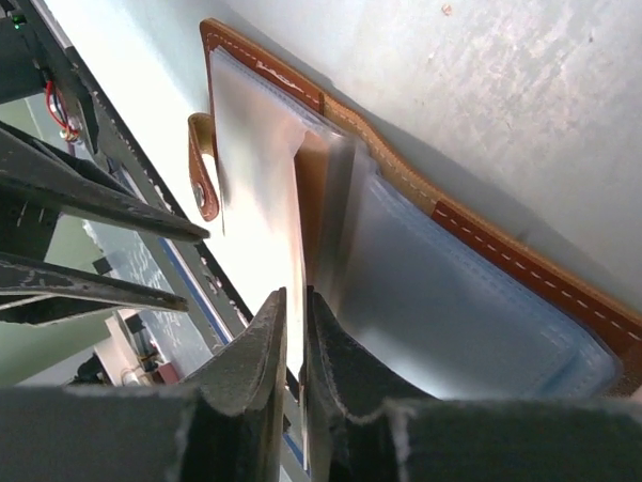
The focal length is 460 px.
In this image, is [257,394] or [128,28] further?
[128,28]

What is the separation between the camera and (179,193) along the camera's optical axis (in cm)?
26.6

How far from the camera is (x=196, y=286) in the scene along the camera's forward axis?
0.333m

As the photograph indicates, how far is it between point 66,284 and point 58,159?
0.200 feet

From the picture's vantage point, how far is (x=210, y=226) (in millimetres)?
243

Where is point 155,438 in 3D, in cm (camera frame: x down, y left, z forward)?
(1.3, 1.1, 3.0)

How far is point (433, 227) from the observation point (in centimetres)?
9.9

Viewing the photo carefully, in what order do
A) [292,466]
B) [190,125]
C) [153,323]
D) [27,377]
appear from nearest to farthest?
[190,125] < [292,466] < [153,323] < [27,377]

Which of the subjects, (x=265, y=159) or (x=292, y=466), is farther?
(x=292, y=466)

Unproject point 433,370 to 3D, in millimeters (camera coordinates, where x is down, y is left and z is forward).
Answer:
(33, -28, 117)

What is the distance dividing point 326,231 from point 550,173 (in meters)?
0.063

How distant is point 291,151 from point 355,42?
0.035m

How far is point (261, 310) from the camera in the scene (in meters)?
0.119

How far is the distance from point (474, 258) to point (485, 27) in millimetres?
43

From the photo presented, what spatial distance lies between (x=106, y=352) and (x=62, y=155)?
922 mm

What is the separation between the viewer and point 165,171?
27.3cm

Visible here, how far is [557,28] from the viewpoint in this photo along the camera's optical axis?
7.0cm

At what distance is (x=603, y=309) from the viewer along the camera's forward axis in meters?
0.081

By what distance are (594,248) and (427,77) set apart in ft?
0.145

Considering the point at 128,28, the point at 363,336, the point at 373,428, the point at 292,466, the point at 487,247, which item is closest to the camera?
the point at 373,428

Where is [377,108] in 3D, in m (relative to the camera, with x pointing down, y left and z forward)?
(-0.031, -0.013, 0.108)

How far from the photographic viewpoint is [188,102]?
0.196 metres
